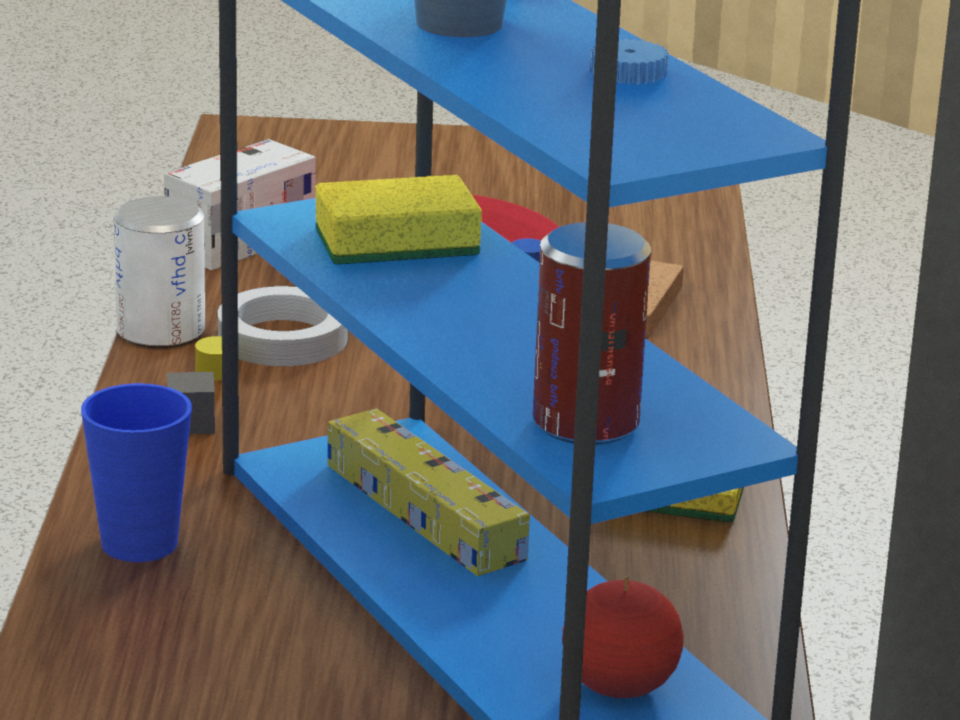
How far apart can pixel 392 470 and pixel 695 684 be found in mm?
304

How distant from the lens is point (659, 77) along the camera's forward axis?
5.318ft

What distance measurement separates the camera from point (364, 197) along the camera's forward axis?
187.3 cm

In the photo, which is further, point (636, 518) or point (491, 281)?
point (636, 518)

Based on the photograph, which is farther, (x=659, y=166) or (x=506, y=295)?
(x=506, y=295)

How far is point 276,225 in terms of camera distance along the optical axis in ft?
6.28

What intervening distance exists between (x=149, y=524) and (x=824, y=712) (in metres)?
1.66

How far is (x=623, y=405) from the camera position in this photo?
5.270ft

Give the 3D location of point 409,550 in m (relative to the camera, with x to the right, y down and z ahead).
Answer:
(-0.050, 0.135, 1.894)

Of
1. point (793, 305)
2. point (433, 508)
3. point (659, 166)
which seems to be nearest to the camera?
point (659, 166)

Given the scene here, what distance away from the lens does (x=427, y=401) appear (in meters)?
2.14

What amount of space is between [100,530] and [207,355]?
0.29m

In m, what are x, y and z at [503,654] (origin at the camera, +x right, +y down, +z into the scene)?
(0.016, 0.196, 1.771)

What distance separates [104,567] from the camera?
6.181 ft

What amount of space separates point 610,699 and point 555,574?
16.4cm

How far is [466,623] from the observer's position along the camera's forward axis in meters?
1.80

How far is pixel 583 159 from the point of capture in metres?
1.50
